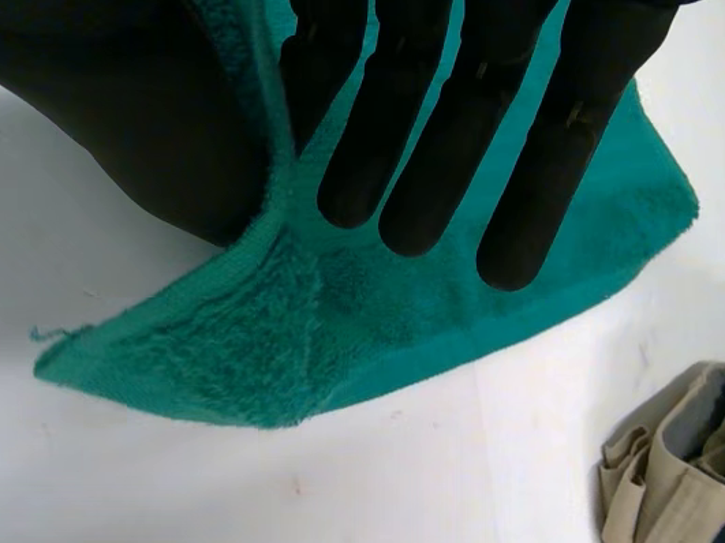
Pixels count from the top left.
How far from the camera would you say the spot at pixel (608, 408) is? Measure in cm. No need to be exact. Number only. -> 34
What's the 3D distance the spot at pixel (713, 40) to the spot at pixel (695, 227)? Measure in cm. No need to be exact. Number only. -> 16
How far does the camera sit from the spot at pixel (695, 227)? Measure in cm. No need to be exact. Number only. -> 40
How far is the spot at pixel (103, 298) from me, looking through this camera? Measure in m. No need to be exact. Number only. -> 0.20
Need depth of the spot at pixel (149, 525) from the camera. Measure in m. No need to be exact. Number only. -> 0.21
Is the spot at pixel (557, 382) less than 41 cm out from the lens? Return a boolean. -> True
